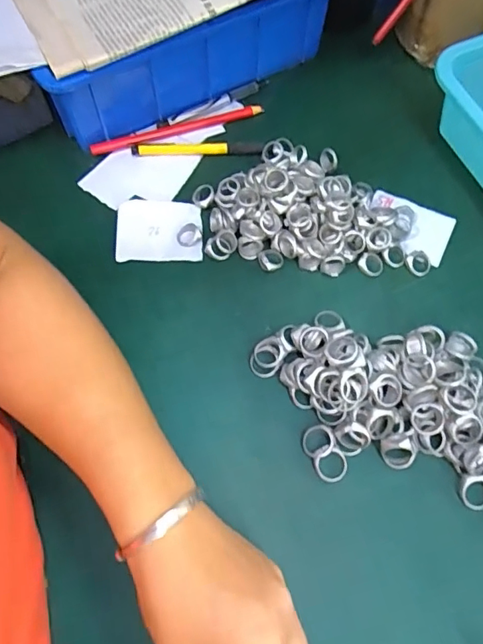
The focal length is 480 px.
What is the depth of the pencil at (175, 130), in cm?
45.8
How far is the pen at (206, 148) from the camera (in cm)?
45.0
